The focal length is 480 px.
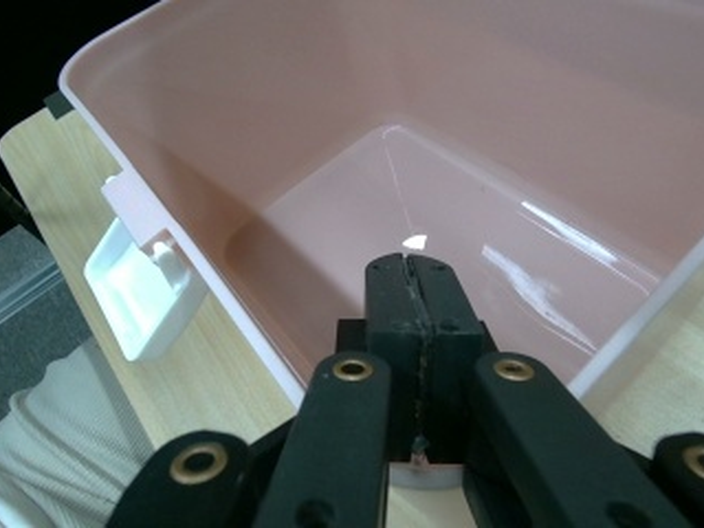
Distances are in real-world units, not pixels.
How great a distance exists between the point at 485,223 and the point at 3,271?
154.4cm

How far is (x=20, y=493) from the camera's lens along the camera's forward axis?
31.5 cm

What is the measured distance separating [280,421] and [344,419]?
0.168 m

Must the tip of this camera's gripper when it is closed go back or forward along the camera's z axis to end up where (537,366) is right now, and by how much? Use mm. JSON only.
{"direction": "back", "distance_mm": 42}

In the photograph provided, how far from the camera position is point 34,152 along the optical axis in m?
0.413

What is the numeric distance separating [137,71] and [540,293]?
8.21 inches

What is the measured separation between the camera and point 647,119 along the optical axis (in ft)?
0.583

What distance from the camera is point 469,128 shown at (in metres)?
0.266

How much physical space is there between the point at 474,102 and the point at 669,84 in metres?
0.101

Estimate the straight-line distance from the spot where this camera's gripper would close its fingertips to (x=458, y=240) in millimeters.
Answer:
147

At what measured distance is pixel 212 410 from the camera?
0.756 feet

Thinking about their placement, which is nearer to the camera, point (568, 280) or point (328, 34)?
point (568, 280)

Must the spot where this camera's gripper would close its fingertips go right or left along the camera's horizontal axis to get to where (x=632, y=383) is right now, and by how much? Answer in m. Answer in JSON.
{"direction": "right", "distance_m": 0.102}

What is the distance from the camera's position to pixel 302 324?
9.61 inches

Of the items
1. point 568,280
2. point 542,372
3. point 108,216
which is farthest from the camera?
point 108,216

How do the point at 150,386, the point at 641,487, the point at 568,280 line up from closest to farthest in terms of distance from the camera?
1. the point at 641,487
2. the point at 568,280
3. the point at 150,386

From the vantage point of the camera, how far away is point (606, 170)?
20.7 centimetres

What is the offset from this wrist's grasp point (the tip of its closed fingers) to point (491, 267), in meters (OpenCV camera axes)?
(0.058, -0.005, 0.124)

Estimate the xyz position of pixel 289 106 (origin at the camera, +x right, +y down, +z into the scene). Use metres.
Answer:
(-0.035, -0.089, 0.270)

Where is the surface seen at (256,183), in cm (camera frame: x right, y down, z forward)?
(-5.6, -4.8, 28.5)

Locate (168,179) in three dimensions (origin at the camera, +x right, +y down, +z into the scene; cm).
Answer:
(-9.1, -4.2, 23.9)

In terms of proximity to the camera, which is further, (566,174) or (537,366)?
(566,174)

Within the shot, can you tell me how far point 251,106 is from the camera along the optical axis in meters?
0.256

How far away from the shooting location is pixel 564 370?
19.9cm

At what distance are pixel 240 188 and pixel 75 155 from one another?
0.204 meters

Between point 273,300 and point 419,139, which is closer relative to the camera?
point 273,300

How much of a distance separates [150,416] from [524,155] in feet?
0.755
